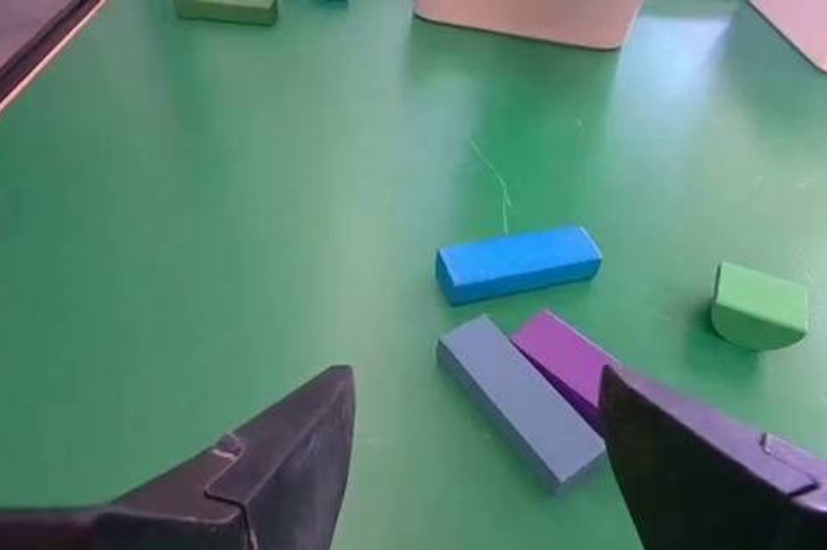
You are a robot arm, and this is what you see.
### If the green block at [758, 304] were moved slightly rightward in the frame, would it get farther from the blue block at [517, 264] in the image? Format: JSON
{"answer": "yes"}

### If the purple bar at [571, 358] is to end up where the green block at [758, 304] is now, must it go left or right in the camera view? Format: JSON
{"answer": "right"}

